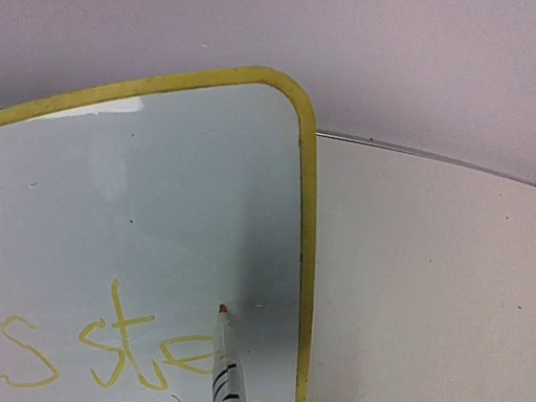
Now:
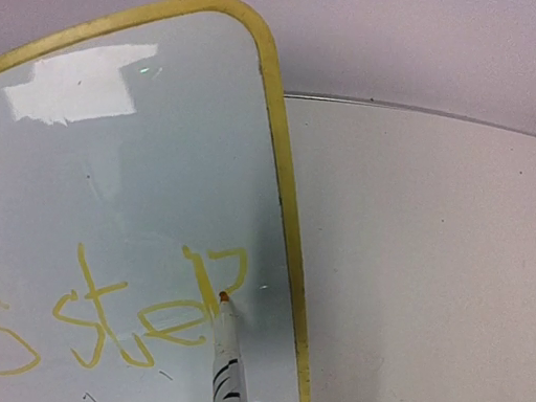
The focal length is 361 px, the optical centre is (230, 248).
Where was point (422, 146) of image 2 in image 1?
[416, 187]
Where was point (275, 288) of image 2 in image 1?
[286, 326]
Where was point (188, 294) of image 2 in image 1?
[209, 328]
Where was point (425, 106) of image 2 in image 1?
[422, 147]
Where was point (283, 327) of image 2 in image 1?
[287, 359]
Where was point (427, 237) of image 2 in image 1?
[415, 276]
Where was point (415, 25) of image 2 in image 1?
[420, 71]
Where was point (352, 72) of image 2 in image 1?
[355, 110]
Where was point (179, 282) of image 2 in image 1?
[202, 317]
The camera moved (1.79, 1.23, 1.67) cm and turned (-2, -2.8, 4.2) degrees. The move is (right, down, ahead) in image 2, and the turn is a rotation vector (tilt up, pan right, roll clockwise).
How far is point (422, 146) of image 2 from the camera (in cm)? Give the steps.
Match in image 1: (416, 187)
Lens distortion: too large to triangulate
Depth: about 33.8 cm
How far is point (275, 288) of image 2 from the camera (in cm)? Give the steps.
Match in image 1: (286, 326)
Lens distortion: small
With the camera's turn undone = (286, 326) rotated by (2, 2.8, -4.2) degrees = (309, 309)
Shift in x = 309 - 275 = 34 px
Pixels from centre = 309 - 230 = 79 px
Depth = (focal length * move right - pixels from centre * move ahead) / shift = (361 * 1.79 - 79 * 1.67) / 34 = (646.19 - 131.93) / 34 = 514.26 / 34 = 15.1 cm
